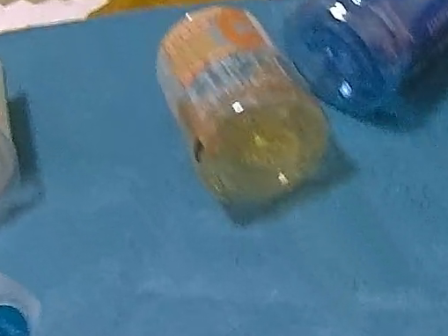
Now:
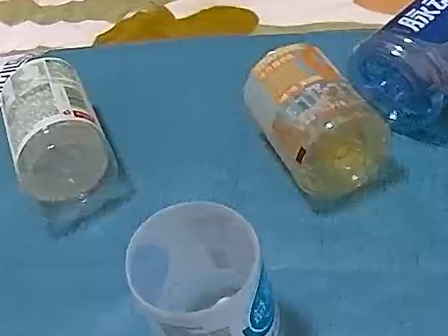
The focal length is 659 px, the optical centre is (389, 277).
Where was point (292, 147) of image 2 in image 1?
[193, 138]
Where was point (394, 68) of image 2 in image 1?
[337, 33]
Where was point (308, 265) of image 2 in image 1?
[217, 291]
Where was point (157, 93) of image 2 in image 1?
[88, 76]
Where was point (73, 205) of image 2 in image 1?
out of view
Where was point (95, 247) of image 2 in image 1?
out of view
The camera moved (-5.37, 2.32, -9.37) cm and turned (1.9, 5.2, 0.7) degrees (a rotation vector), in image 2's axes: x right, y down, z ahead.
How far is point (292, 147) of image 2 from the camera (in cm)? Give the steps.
In image 1: (193, 138)
Lens distortion: too large to triangulate
Depth by eye ≈ 35.1 cm
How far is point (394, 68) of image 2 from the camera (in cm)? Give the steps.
In image 1: (337, 33)
Lens distortion: too large to triangulate
Depth by eye ≈ 36.9 cm
